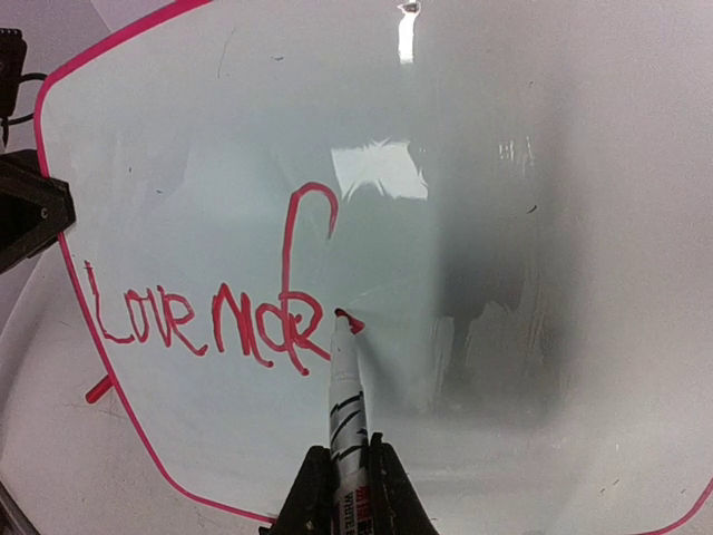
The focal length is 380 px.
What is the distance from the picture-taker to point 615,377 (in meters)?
0.116

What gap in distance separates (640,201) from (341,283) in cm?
10.3

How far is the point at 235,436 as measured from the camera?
18.2 cm

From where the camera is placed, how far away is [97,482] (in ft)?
0.928

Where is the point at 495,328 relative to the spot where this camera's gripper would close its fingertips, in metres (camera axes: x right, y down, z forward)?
(0.047, -0.031, 0.029)

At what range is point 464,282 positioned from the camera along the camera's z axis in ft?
0.392

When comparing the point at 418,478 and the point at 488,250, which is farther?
the point at 418,478

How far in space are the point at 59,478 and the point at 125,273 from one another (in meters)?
0.337

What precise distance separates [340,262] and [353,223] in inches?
0.58

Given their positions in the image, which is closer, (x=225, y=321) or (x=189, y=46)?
(x=189, y=46)

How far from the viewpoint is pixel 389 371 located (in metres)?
0.140

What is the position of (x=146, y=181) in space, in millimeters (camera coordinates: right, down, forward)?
(-81, -35, 137)

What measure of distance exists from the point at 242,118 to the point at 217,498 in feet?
0.769

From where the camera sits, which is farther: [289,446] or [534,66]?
[289,446]

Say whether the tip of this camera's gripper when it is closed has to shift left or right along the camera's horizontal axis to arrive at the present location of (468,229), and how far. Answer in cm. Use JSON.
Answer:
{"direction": "right", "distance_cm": 3.4}

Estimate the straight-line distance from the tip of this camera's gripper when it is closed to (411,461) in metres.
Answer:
0.076

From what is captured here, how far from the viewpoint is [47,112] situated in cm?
13.8

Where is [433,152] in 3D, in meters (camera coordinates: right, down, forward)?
(0.025, -0.034, 0.107)

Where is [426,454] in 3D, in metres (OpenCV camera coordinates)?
(0.034, 0.081, 0.152)

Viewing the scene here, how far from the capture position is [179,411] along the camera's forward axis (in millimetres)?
188

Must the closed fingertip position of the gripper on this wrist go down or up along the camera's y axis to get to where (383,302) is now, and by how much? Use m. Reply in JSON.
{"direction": "up", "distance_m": 0.040}

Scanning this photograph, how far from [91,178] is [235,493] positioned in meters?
0.198

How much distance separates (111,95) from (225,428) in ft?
0.549

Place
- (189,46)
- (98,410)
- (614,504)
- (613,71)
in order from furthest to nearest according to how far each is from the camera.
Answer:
(98,410) > (614,504) > (189,46) > (613,71)

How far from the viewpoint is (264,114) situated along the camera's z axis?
11.5 centimetres

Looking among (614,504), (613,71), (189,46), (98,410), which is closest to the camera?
(613,71)

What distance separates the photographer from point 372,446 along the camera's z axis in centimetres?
8.7
